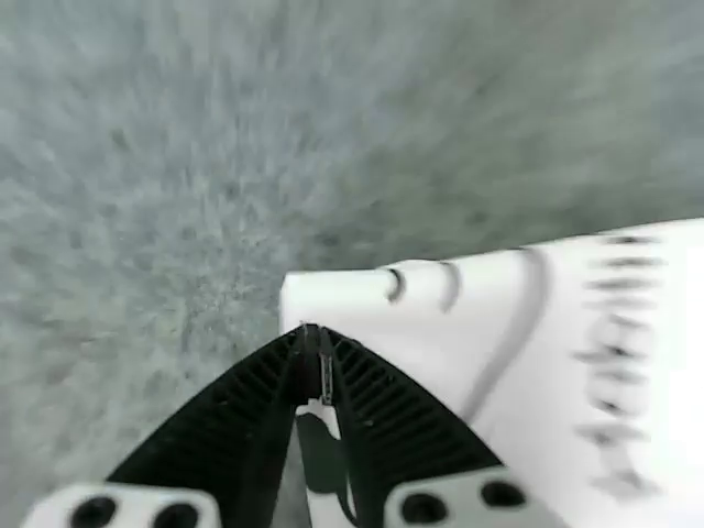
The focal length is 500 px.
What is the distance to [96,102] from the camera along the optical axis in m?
0.13

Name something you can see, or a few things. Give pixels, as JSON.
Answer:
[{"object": "white shirt", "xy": [529, 353]}]

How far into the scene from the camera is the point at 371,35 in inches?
5.58

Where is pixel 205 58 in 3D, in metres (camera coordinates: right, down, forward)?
(-0.036, -0.053, 0.135)

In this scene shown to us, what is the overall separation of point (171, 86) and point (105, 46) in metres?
0.02

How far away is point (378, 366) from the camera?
10.9cm

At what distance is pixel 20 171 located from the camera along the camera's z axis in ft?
0.42

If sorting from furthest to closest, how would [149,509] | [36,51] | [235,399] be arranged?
[36,51], [235,399], [149,509]

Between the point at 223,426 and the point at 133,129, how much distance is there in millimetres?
84

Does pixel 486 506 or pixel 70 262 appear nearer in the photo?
pixel 486 506

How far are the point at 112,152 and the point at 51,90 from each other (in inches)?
0.84

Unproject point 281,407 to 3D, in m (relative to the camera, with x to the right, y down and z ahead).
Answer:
(-0.012, 0.031, 0.102)

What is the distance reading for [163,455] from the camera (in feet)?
0.28

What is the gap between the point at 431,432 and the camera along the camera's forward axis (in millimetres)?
90

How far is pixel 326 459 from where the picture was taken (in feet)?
0.43

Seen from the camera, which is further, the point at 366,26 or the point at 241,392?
the point at 366,26

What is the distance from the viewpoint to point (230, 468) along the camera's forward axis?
83mm
